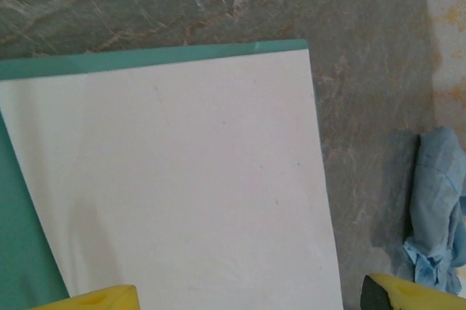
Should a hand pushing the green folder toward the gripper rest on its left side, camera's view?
Yes
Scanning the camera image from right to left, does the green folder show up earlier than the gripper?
No
